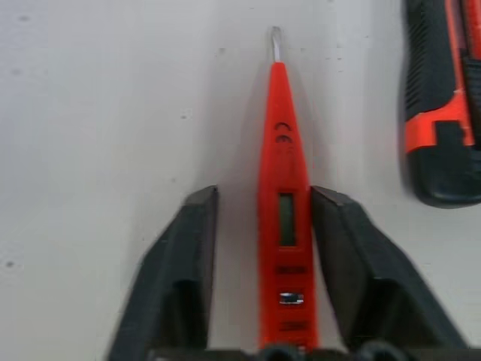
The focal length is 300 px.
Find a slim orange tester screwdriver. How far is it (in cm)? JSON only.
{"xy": [281, 196], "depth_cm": 9.9}
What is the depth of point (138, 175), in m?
0.104
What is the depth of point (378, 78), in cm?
11.6
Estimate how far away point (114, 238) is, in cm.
9.9
